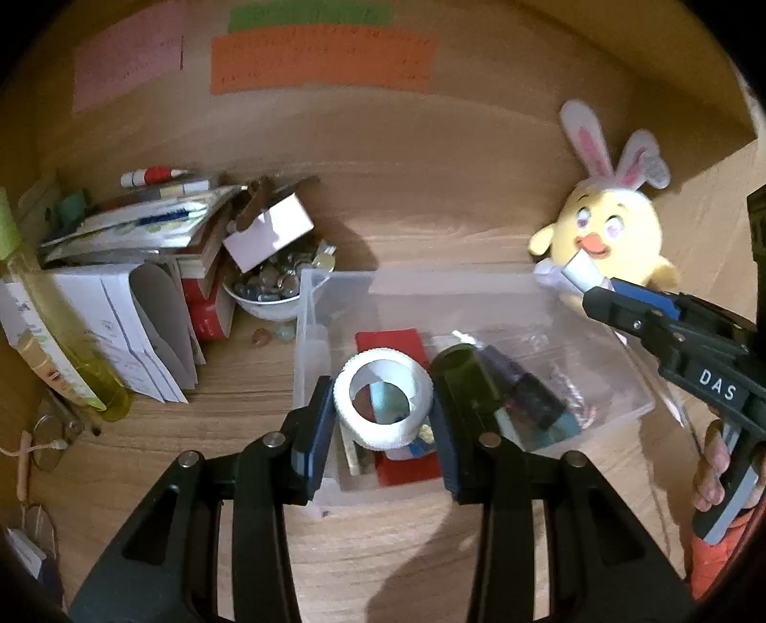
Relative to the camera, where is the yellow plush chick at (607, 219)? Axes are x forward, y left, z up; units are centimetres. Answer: 24.8, -25.4, 10.1
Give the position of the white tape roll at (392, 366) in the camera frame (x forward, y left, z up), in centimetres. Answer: 11.8, -0.4, -2.3
